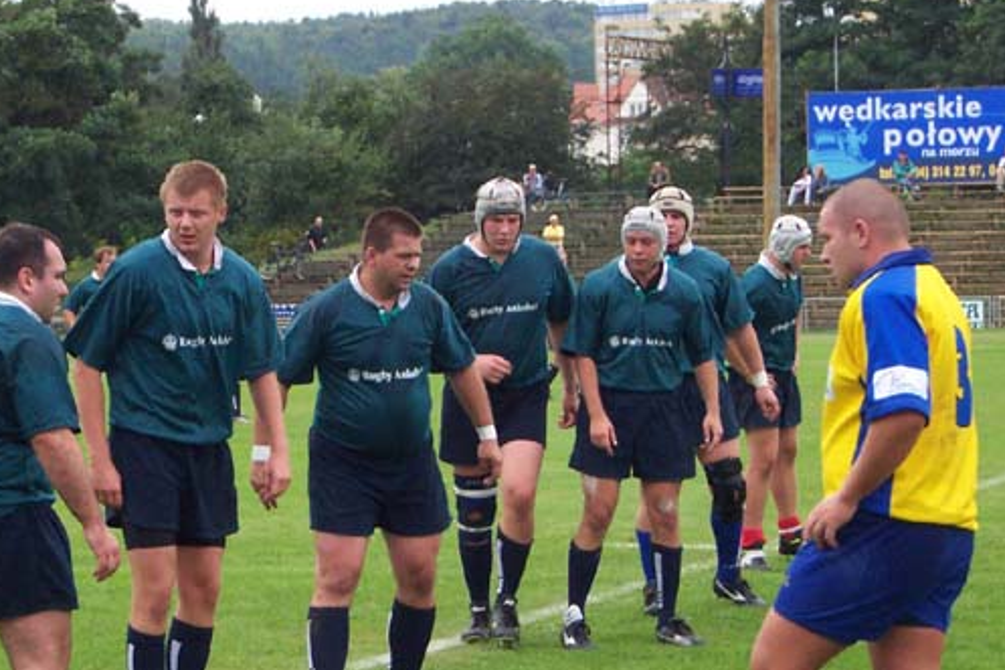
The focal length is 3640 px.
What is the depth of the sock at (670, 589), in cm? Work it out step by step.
Opposite edges: (665, 545), (665, 623)
Real span ~ 32.0 cm
Apparent span = 623 - 545 = 78 px
Depth = focal length * real span / apparent span = 3640 * 32.0 / 78 = 1493.3 cm
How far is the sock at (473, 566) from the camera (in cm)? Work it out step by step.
Opposite edges: (475, 528), (477, 607)
Real span ~ 33.4 cm
Apparent span = sqrt((477 - 475)**2 + (607 - 528)**2) = 79 px
Depth = focal length * real span / apparent span = 3640 * 33.4 / 79 = 1538.9 cm
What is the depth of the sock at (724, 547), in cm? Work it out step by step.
Opposite edges: (721, 514), (721, 581)
Real span ~ 31.1 cm
Apparent span = 581 - 514 = 67 px
Depth = focal length * real span / apparent span = 3640 * 31.1 / 67 = 1689.6 cm
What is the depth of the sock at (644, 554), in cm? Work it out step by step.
Opposite edges: (642, 530), (651, 586)
Real span ~ 25.7 cm
Apparent span = sqrt((651 - 642)**2 + (586 - 530)**2) = 57 px
Depth = focal length * real span / apparent span = 3640 * 25.7 / 57 = 1641.2 cm
